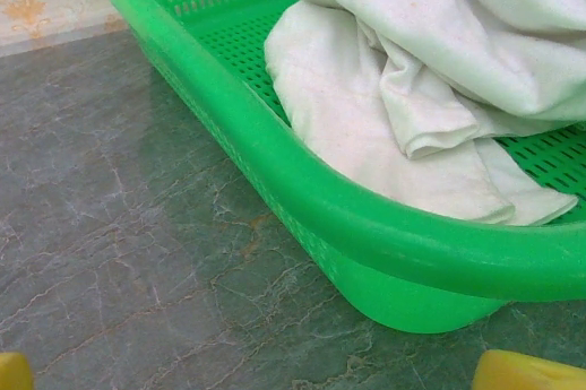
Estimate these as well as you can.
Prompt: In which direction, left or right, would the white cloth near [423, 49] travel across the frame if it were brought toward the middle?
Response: left

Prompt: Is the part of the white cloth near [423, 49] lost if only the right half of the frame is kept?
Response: no

